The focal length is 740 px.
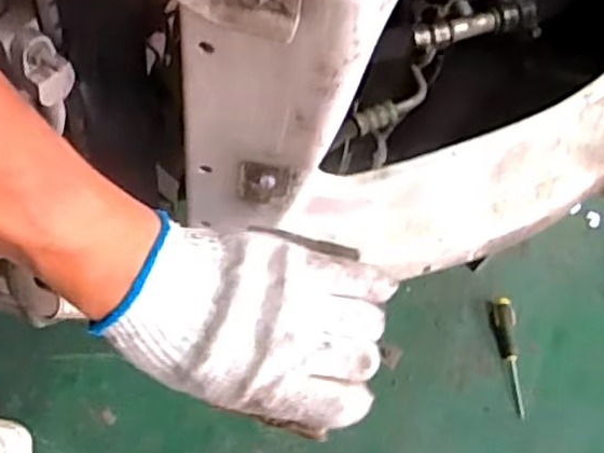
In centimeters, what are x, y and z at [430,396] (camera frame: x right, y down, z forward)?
(22.0, 29.1, 129.4)

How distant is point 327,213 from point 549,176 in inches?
6.96

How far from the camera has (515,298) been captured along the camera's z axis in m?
1.341

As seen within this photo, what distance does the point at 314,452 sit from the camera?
1.161 meters

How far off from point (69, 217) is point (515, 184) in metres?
0.364

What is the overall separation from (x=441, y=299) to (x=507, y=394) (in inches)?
7.66

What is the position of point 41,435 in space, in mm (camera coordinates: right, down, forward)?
(-421, 337, 1184)

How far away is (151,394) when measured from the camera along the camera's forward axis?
120.5 cm

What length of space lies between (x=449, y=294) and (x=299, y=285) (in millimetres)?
1017

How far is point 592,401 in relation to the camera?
128.0 centimetres

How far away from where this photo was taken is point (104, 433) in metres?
1.183

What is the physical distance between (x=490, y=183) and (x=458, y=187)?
28 mm

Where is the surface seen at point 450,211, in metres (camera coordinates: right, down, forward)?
(0.111, -0.011, 0.560)

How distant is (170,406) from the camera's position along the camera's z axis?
119.5cm

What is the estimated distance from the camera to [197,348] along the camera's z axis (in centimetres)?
36.3

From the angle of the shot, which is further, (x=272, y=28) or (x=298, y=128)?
(x=298, y=128)

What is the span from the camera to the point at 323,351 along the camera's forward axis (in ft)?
1.258

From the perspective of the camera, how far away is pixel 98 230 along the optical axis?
0.328 m

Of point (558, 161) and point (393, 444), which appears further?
point (393, 444)

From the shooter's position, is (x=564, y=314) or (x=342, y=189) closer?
(x=342, y=189)

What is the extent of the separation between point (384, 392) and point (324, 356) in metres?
0.922

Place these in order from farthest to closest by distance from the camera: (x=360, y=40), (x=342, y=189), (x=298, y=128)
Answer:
(x=342, y=189) > (x=298, y=128) > (x=360, y=40)

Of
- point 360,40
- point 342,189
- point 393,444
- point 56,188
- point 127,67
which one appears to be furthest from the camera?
point 393,444
